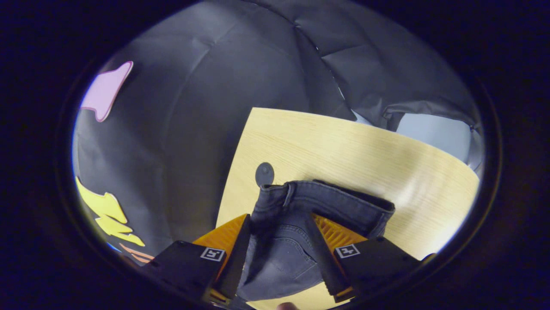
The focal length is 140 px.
Input: Find the depth of pixel <312, 126>.
A) 86 mm
B) 144 mm
C) 238 mm
Output: C
Input: If you measured from the camera, would pixel <203, 165> or pixel <325, 242> be closer?
A) pixel <325, 242>
B) pixel <203, 165>
Output: A
Input: Need to know the nearer one: pixel <307, 150> or pixel <313, 76>.
A) pixel <313, 76>
B) pixel <307, 150>
Output: B
Input: I'm wondering how far pixel <312, 126> is from pixel <313, 76>.
A) 354 mm
B) 679 mm
Output: A
Input: How far are pixel <203, 165> and pixel <325, 242> from each other?
A) 138 mm
B) 344 mm
C) 218 mm
D) 542 mm
Output: B
Input: I'd like the distance from the camera to pixel <232, 143>.
A) 377 mm
B) 238 mm
C) 946 mm
D) 597 mm
Output: A
